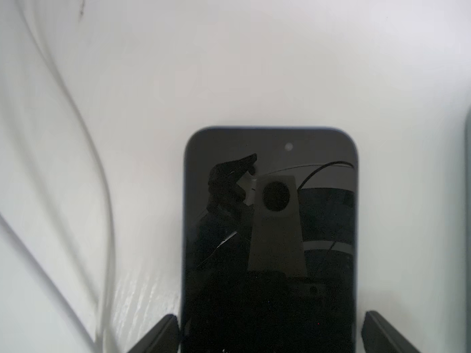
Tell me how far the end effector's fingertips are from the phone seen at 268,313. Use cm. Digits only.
0.7
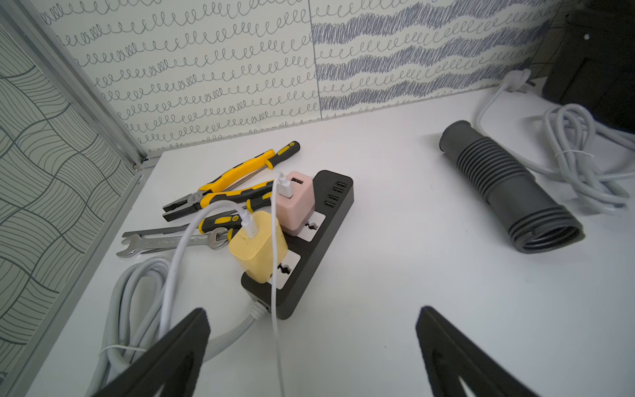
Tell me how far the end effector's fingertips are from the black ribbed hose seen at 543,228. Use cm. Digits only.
21.6
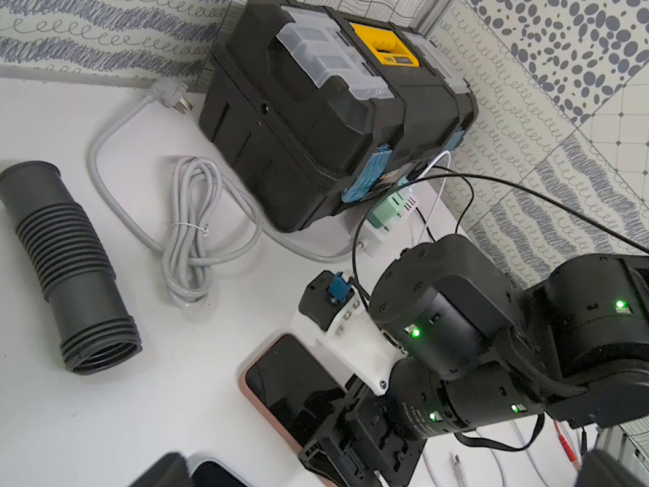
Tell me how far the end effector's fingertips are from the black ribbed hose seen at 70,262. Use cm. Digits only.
31.5
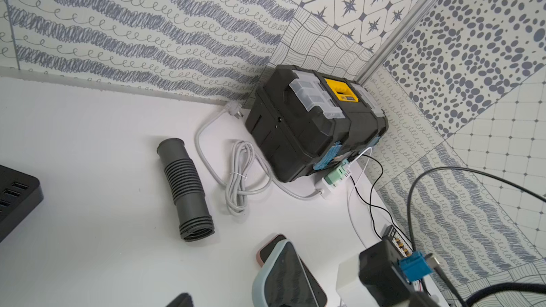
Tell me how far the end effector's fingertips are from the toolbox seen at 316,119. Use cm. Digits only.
38.4
